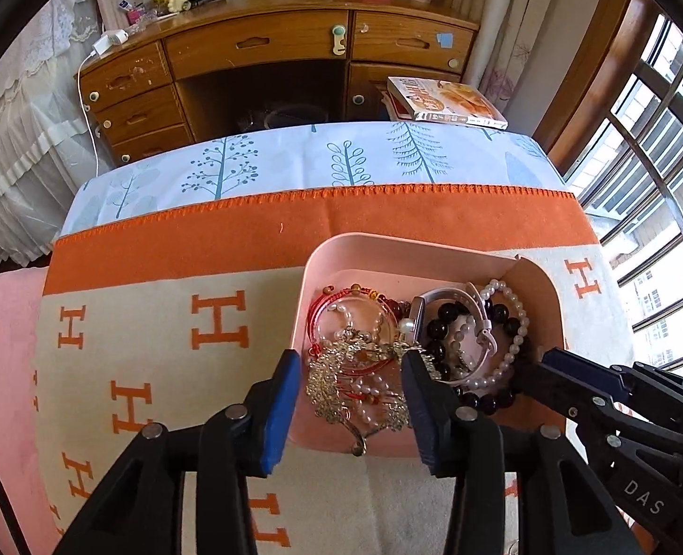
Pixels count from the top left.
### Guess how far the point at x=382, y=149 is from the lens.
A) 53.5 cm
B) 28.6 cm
B) 28.6 cm

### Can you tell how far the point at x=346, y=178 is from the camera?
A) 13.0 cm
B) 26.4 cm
B) 26.4 cm

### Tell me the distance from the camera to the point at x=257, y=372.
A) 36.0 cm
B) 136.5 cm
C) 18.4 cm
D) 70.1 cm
C) 18.4 cm

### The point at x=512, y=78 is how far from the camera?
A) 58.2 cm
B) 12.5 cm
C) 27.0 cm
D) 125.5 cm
A) 58.2 cm

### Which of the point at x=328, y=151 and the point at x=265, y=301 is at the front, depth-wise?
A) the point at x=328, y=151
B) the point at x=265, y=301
B) the point at x=265, y=301

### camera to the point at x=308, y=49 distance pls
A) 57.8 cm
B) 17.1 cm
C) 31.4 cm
A) 57.8 cm

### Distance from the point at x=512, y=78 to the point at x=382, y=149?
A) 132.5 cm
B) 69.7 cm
B) 69.7 cm

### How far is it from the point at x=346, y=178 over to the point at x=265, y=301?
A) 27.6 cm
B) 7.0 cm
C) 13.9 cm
C) 13.9 cm

